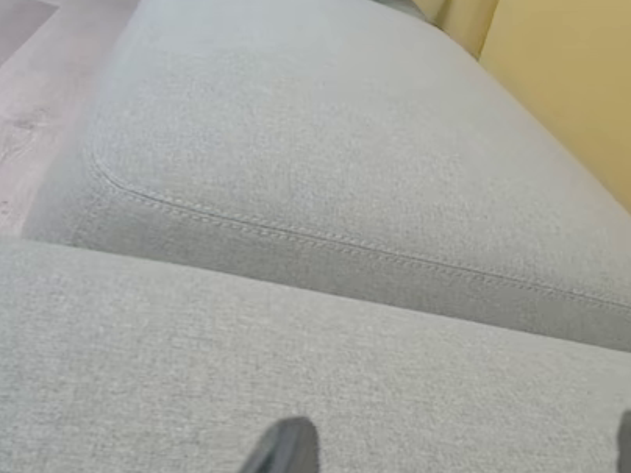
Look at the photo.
- shallower of the spot at pixel column 564, row 156 and the spot at pixel column 17, row 364: spot at pixel column 17, row 364
- the spot at pixel column 433, row 437 vs the spot at pixel column 538, row 306 farther: spot at pixel column 538, row 306
- the spot at pixel column 13, row 13 distance to camera (inches): 82.6
- the spot at pixel column 238, row 77 z distance from camera (inches): 29.6
